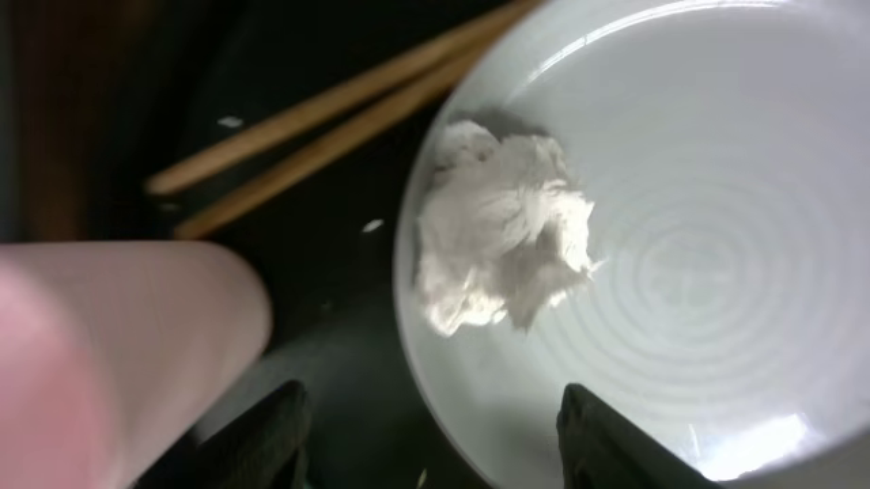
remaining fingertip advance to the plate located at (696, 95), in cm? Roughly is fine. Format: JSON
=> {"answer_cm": 7}
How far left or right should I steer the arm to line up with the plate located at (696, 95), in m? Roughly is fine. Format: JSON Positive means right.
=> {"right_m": 0.08}
